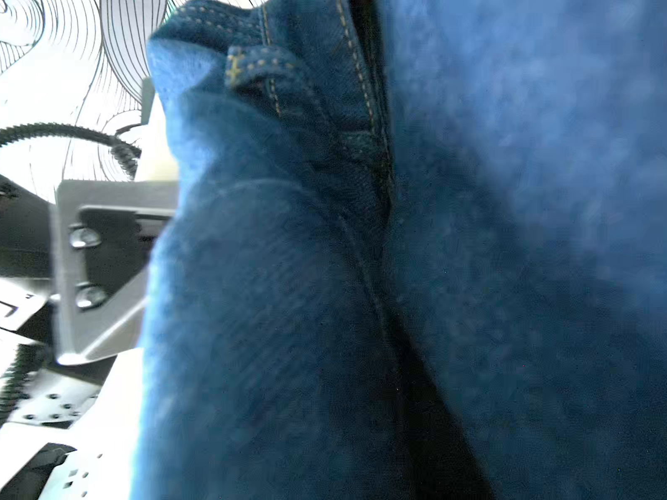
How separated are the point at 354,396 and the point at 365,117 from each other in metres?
0.069

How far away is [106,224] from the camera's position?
0.394 feet

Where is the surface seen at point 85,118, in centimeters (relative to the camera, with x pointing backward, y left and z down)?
(-61.0, 49.1, -24.6)

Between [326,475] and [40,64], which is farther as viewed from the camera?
[40,64]

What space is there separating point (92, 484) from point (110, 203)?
0.355 m

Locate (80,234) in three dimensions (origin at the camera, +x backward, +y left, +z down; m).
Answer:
(-0.117, 0.096, -0.006)

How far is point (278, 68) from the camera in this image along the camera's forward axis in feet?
0.253

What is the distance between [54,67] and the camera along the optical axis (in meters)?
0.585

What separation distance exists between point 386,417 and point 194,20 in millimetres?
120

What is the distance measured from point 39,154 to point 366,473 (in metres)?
0.802

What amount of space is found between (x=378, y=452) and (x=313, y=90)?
0.086m

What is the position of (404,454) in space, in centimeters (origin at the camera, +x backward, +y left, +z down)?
(-6.4, -1.7, 4.4)

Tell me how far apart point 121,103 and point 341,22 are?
0.714 metres

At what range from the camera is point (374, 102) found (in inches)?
3.14

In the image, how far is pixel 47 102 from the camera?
1.967 feet

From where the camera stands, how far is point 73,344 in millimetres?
116

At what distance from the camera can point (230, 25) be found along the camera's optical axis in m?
0.091

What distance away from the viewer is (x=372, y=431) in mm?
62

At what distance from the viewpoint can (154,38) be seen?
0.315ft
